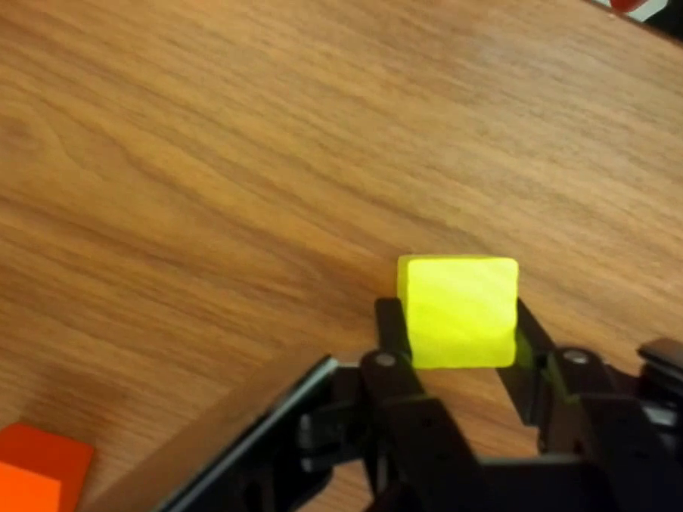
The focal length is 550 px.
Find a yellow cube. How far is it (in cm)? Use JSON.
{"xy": [457, 288], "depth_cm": 15.4}
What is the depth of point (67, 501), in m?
0.213
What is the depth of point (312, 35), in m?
0.204
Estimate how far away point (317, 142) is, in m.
0.211
